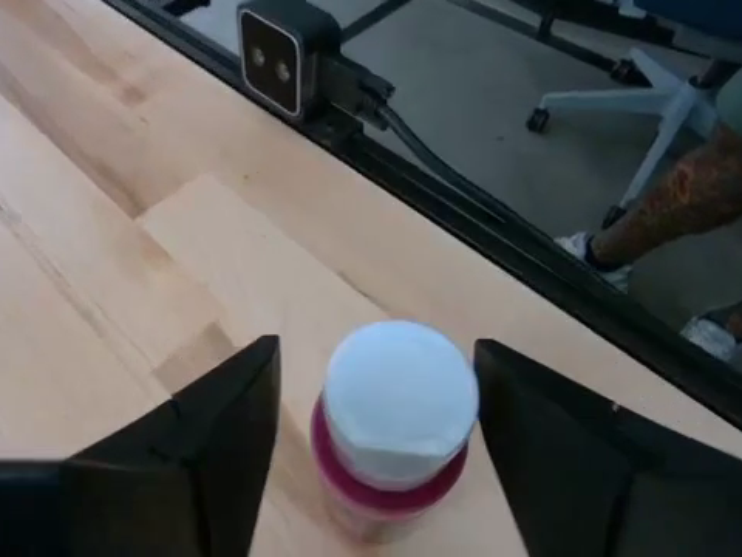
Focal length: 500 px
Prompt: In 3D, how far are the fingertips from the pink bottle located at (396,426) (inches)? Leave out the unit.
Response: 0.9

